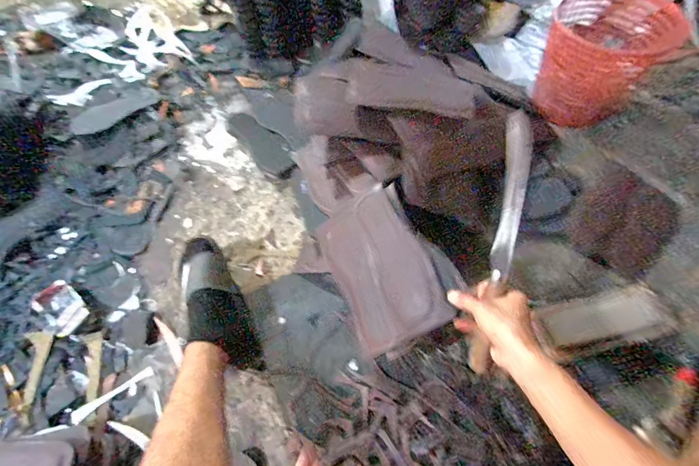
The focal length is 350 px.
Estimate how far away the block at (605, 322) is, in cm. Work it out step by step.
Edges: (537, 339), (668, 306)
Real size parallel to the image plane ≈ 24.6 cm
Size in the image = √((668 − 537)² + (339 − 306)²) = 135 px
Depth = focal length × real size / size in the image = 350 × 24.6 / 135 = 63.8 cm
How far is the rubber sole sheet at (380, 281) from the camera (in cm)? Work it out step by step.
Edges: (349, 195), (420, 336)
Real size parallel to the image plane ≈ 27.4 cm
Size in the image = √((420 − 349)² + (336 − 195)²) = 158 px
Depth = focal length × real size / size in the image = 350 × 27.4 / 158 = 60.7 cm
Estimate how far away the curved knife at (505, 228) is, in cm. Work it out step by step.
Edges: (524, 112), (480, 374)
Real size parallel to the image plane ≈ 36.0 cm
Size in the image = √((524 − 480)² + (374 − 112)²) = 266 px
Depth = focal length × real size / size in the image = 350 × 36.0 / 266 = 47.4 cm
